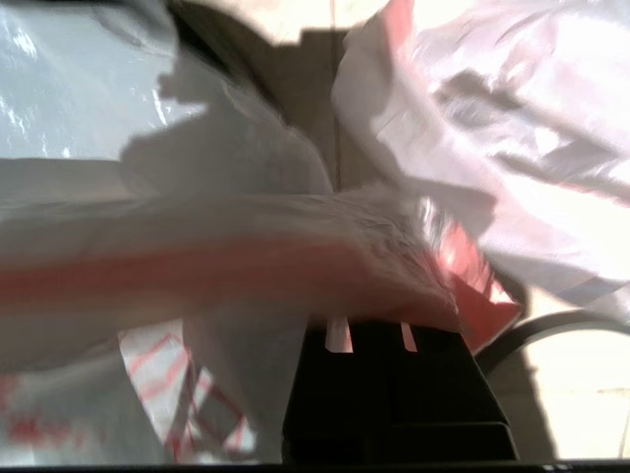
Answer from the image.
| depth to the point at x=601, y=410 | 0.448 m |
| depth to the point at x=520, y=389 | 0.445 m |
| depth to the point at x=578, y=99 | 0.189 m |
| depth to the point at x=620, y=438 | 0.457 m |
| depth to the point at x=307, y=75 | 0.355 m |
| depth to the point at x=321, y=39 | 0.344 m |
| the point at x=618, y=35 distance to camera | 0.182 m |
